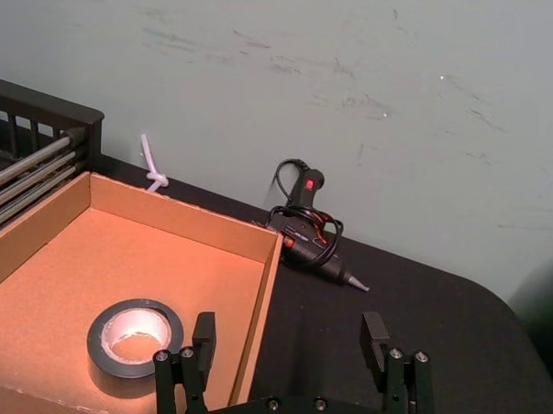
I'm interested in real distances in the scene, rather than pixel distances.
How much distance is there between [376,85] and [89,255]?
0.314m

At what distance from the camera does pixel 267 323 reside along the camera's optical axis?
30.4 centimetres

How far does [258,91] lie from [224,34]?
0.211ft

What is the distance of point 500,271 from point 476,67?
253 mm

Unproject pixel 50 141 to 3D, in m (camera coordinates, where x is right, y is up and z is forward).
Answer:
(-0.239, 0.069, 0.381)

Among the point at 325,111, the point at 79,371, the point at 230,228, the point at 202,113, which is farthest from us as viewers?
the point at 202,113

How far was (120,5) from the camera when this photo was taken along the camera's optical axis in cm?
37.3

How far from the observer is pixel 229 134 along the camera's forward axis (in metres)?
0.418

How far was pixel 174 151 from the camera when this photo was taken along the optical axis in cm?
44.2

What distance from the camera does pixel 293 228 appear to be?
36.2cm

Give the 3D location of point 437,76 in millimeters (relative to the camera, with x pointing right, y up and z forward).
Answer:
(156, 126, 349)

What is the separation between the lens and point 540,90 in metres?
0.341

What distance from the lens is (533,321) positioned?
474 millimetres

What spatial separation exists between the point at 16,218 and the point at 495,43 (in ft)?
1.416

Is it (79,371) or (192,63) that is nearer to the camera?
(79,371)

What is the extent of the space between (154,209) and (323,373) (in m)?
0.215

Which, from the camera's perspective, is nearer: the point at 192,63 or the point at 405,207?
the point at 192,63

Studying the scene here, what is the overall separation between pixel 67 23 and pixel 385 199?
404 mm

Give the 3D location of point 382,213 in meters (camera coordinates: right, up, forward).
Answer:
(0.127, -0.008, 0.432)

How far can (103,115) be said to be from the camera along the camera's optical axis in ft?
1.133

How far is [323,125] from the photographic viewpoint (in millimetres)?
393

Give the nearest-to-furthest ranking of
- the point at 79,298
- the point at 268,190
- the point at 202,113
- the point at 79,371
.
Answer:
the point at 79,371 → the point at 79,298 → the point at 202,113 → the point at 268,190
